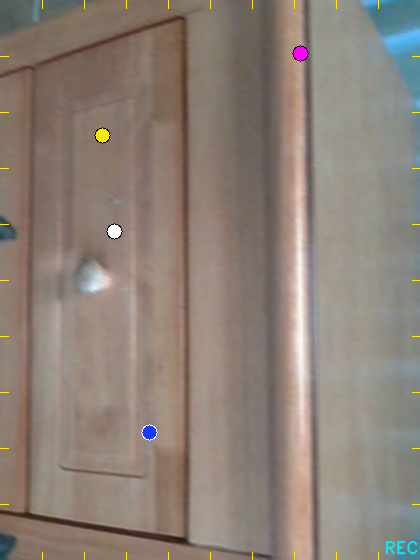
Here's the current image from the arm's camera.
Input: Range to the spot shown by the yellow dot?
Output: 51.0cm
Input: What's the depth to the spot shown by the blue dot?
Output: 46.0cm
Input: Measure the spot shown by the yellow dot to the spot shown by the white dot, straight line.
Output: 7.7cm
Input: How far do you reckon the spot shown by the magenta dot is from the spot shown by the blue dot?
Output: 27.2cm
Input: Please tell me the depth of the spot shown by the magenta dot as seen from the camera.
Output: 43.1cm
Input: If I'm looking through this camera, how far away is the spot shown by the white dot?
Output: 49.4cm
